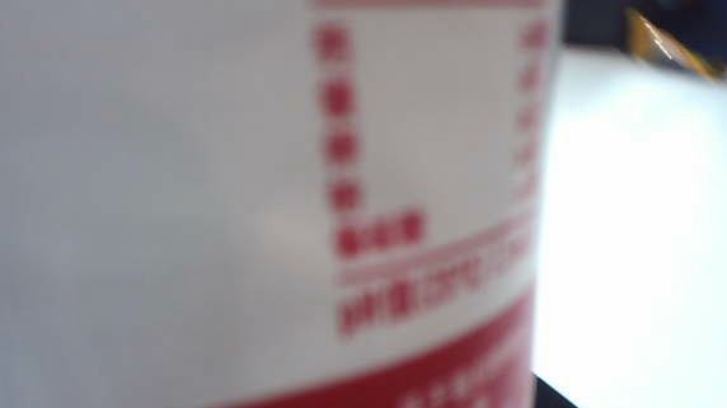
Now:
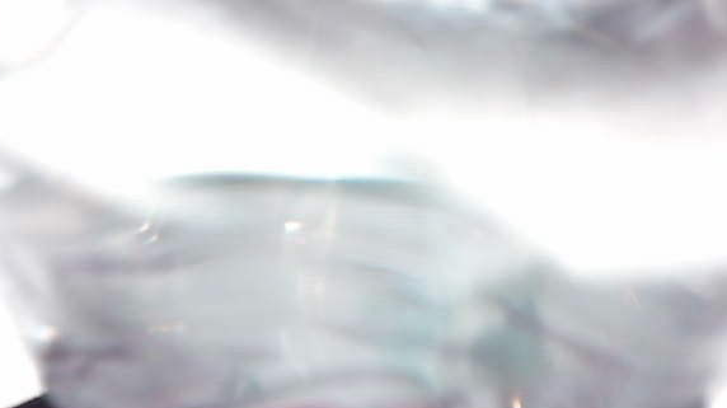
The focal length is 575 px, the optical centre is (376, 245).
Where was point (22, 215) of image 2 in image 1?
out of view
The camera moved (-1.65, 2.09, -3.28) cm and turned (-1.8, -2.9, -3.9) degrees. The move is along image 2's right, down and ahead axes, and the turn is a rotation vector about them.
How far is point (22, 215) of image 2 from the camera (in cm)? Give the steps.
In image 1: out of view, so can't triangulate
Estimated depth ≈ 26.2 cm
